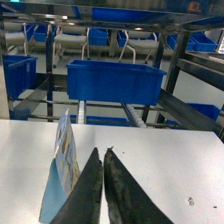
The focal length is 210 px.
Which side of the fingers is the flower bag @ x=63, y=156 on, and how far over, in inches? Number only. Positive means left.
+1.6

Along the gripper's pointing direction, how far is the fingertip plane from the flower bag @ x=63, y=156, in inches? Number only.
6.2

